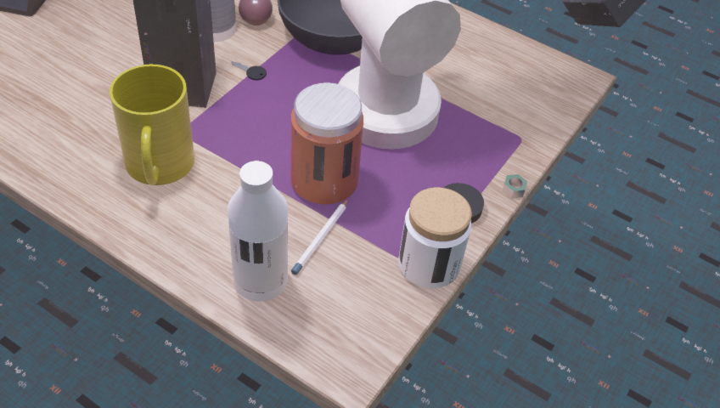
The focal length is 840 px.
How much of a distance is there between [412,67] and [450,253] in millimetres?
231

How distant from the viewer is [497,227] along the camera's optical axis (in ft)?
3.186

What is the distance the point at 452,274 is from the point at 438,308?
0.128 ft

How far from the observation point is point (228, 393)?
4.894 ft

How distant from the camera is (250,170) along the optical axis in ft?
2.548

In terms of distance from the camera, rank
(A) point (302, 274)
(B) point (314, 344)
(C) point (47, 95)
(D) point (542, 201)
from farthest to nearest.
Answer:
(D) point (542, 201) > (C) point (47, 95) > (A) point (302, 274) > (B) point (314, 344)

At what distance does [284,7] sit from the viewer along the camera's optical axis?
1.152m

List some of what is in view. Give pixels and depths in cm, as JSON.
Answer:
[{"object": "mug", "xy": [153, 128], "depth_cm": 91.1}, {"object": "bowl", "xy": [322, 22], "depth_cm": 119.2}, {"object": "pencil", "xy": [318, 239], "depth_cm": 93.2}, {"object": "jar", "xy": [326, 143], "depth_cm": 89.3}]

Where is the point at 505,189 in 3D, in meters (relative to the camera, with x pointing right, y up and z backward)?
(0.174, 0.018, -1.001)

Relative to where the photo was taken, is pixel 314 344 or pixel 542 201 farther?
pixel 542 201

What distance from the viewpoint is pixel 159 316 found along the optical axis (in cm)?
158.5

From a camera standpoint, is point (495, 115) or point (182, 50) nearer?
point (182, 50)

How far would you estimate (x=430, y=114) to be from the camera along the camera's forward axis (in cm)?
103.7

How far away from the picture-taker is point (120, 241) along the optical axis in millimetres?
922

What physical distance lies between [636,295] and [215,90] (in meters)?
1.014

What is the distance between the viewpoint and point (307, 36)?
1.092 m

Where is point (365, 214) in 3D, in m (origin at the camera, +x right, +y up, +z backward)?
(0.006, -0.012, -0.970)

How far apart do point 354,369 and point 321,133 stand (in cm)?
24.7
